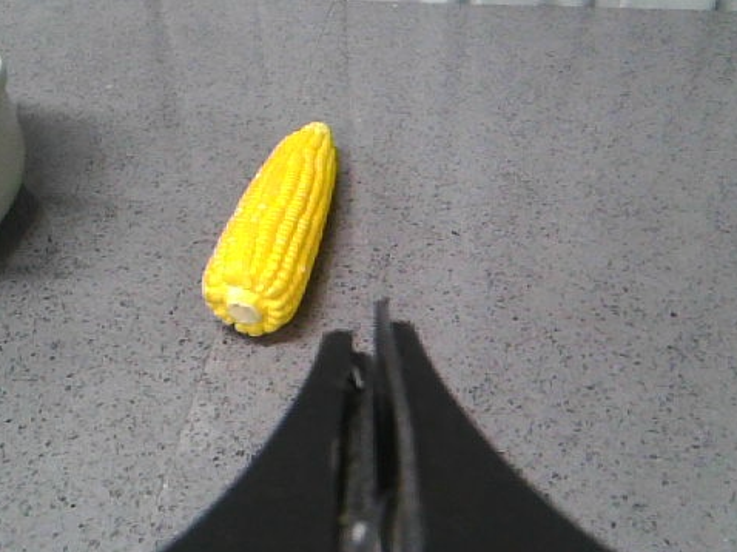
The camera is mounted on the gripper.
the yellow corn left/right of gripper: left
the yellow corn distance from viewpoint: 0.367 metres
